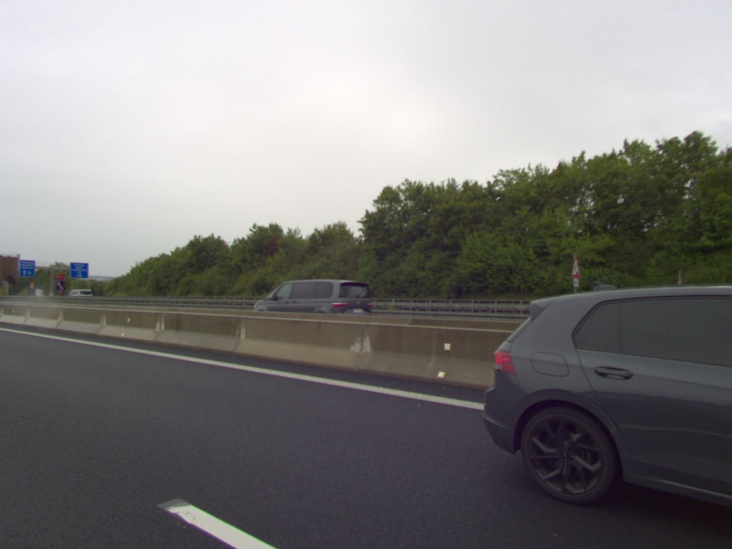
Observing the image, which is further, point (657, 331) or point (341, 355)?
point (341, 355)

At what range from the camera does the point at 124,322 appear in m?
14.7

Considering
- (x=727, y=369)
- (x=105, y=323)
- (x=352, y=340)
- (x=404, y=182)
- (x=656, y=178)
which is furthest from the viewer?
(x=404, y=182)

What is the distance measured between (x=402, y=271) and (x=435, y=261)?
3.49 m

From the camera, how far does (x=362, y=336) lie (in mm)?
8990

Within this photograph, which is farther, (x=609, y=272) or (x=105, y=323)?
(x=609, y=272)

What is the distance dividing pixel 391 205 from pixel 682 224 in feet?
103

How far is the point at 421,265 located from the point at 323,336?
45719 millimetres

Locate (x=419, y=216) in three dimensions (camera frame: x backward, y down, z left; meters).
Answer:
(-58.40, -6.31, -5.95)

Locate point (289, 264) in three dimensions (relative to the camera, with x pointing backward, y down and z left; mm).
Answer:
(-75782, -1403, 11133)

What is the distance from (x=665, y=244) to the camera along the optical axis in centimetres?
4087

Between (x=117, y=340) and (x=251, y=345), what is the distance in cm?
603

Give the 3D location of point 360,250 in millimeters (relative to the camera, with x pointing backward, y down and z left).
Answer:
(-62873, -2733, 700)

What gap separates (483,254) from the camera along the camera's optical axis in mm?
47170

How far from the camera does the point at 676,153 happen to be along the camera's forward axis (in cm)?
4757

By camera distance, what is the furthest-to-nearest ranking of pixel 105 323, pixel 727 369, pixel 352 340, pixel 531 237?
pixel 531 237 → pixel 105 323 → pixel 352 340 → pixel 727 369

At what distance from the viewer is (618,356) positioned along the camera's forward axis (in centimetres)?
336

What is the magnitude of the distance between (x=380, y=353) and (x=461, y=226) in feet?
150

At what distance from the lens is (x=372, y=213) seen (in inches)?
2449

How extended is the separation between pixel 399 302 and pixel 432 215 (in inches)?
1675

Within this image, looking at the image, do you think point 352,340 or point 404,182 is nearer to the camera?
point 352,340

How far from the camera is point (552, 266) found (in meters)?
44.5

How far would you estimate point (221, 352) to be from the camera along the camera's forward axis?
11.4 m
